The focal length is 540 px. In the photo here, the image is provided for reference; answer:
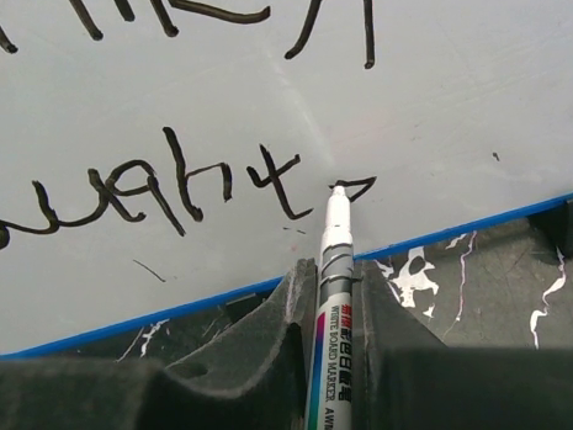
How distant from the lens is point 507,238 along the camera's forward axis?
0.244 meters

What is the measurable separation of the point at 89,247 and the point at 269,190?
64 millimetres

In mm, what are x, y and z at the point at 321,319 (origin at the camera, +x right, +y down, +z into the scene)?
(8, 22, 114)

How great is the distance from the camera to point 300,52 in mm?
141

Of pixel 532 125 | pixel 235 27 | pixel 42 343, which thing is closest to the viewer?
pixel 235 27

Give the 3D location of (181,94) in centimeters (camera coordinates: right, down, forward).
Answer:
(-2.7, -3.2, 14.7)

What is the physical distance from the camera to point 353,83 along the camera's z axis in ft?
0.489

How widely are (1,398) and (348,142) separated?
139 mm

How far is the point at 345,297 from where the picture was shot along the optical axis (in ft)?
0.394

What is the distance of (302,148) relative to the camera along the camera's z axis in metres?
0.166

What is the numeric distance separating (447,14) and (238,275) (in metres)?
0.121

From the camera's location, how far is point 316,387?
9.8cm

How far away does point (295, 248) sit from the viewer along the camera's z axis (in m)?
0.199

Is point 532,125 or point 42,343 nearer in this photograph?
point 532,125

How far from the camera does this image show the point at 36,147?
0.157 metres

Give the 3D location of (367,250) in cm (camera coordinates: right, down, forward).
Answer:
(3.2, 1.4, 20.5)

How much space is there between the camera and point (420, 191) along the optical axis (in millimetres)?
183

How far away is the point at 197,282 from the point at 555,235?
16.1cm

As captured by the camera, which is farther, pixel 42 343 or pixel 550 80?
pixel 42 343

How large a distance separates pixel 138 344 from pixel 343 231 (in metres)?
0.135

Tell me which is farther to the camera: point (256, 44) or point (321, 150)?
point (321, 150)

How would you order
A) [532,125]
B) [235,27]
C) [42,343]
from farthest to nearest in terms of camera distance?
[42,343]
[532,125]
[235,27]

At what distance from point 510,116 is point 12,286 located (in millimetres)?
178
